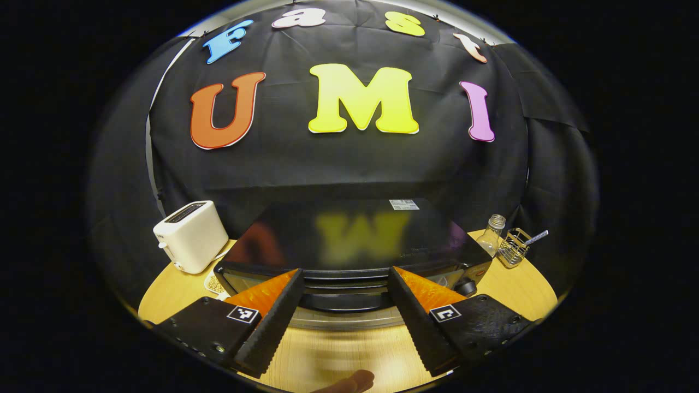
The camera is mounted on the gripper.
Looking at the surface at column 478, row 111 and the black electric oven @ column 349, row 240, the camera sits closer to the black electric oven @ column 349, row 240.
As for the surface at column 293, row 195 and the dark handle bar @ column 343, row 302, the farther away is the surface at column 293, row 195.
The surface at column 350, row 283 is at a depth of 13.5 cm.
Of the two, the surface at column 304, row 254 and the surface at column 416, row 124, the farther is the surface at column 416, row 124.
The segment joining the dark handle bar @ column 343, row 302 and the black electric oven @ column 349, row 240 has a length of 7.7 cm.
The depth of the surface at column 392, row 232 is 19.8 cm.
